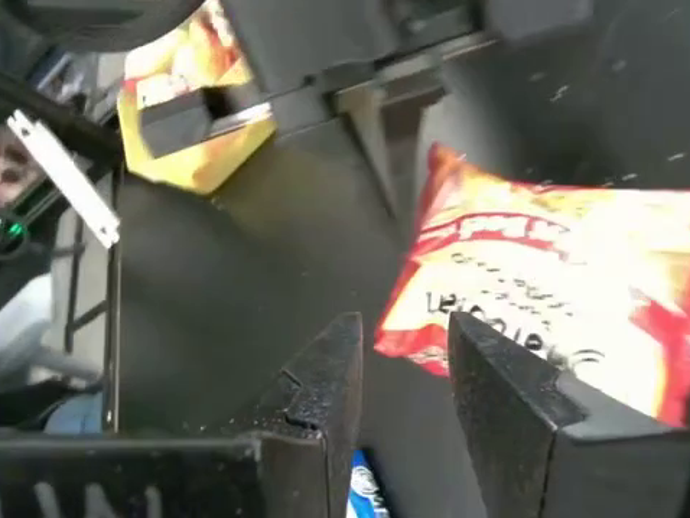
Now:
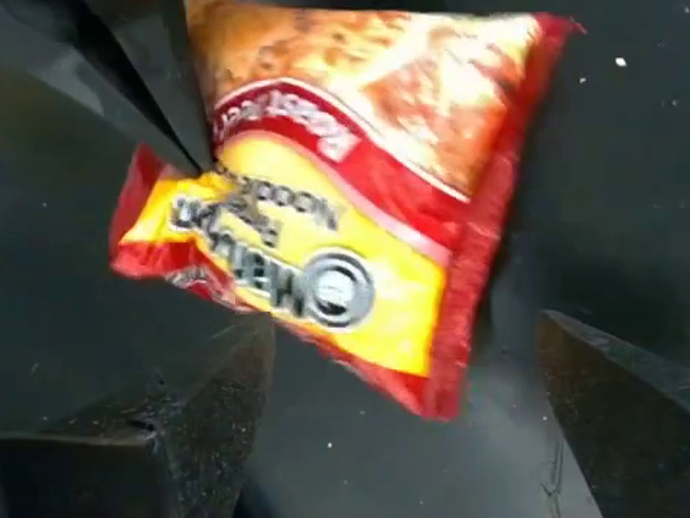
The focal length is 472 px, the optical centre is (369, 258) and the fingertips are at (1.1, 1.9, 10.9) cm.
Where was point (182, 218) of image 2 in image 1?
[431, 308]
